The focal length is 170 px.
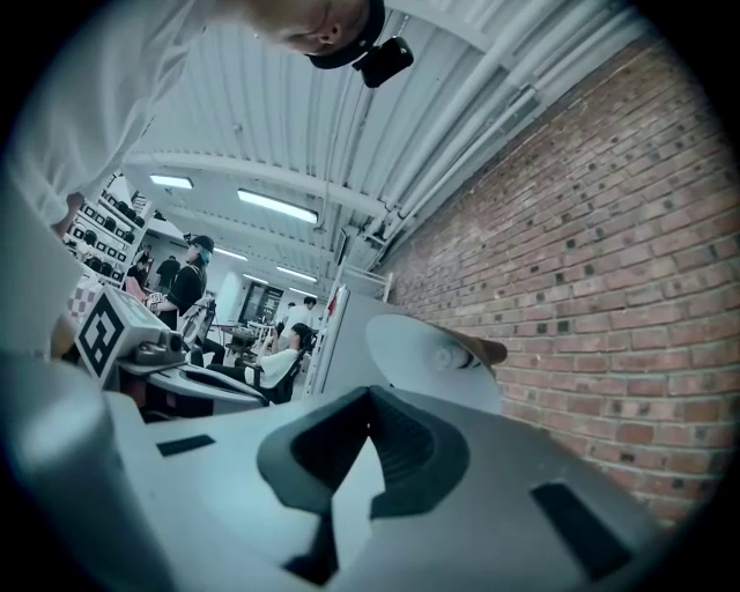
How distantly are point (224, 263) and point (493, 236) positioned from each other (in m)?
6.224

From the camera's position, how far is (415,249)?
5.896 feet

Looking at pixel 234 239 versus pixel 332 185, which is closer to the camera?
pixel 332 185

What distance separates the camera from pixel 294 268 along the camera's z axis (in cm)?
405.0

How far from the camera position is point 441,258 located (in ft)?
4.173

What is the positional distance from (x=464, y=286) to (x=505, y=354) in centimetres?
72.9

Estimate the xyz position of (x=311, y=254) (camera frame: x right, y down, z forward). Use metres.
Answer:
(-1.333, -0.912, 3.714)

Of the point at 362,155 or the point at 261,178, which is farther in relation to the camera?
the point at 261,178

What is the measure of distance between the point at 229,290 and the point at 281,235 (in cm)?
275.4

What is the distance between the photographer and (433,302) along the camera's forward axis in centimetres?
119.6

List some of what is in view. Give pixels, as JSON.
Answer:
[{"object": "brick wall", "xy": [555, 335]}]

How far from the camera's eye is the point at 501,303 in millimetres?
672

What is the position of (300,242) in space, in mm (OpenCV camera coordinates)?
(-1538, -1157, 3514)

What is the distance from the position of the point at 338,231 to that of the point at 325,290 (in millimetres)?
1772

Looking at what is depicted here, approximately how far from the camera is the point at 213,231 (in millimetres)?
3598

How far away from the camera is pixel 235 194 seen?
2.376 m

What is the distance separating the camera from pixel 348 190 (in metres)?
1.969

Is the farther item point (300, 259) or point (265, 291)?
point (265, 291)
